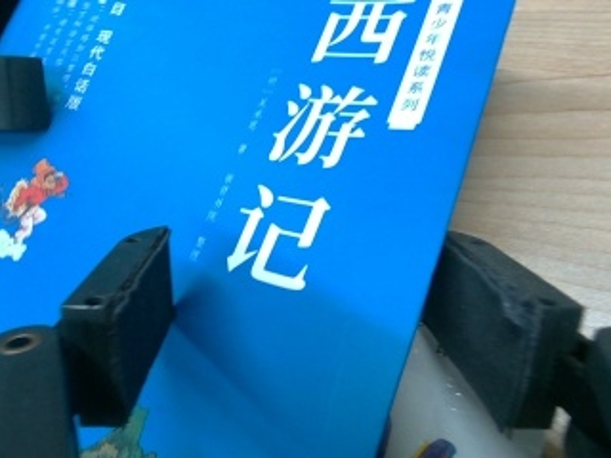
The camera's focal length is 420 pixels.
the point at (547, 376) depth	6.8 centimeters
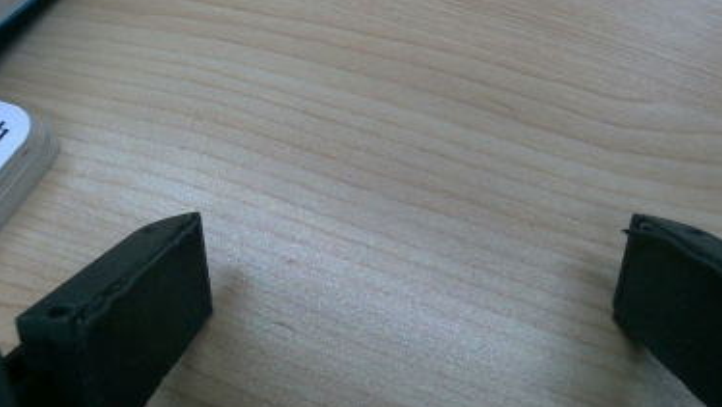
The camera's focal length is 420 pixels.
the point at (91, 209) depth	10.9 centimeters
